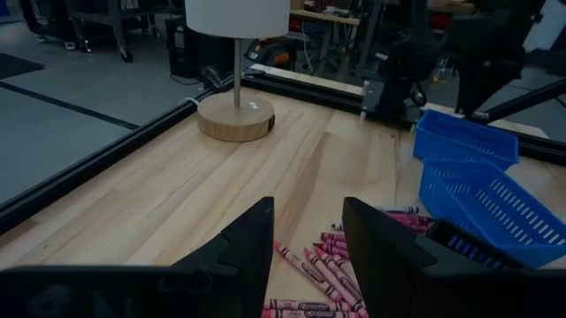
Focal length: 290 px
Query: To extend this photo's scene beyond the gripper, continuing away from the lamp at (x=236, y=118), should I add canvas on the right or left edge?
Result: right
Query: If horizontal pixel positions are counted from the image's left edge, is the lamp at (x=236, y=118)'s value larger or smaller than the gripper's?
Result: smaller
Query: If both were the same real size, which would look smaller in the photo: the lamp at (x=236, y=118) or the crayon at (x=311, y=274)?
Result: the lamp
